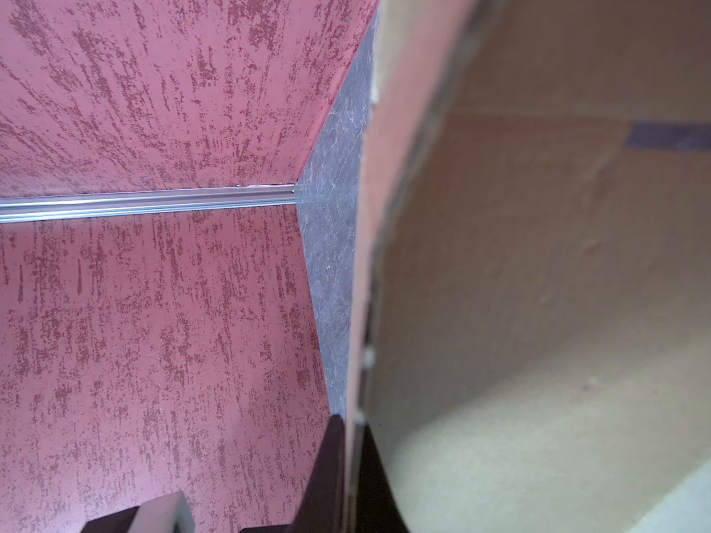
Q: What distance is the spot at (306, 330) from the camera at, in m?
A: 0.720 m
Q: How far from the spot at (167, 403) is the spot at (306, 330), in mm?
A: 310 mm
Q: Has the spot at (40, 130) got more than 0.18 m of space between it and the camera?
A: yep
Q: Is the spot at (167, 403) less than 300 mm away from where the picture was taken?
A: nope
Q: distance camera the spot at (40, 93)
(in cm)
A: 33.0 cm
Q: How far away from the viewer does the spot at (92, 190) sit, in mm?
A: 560 mm
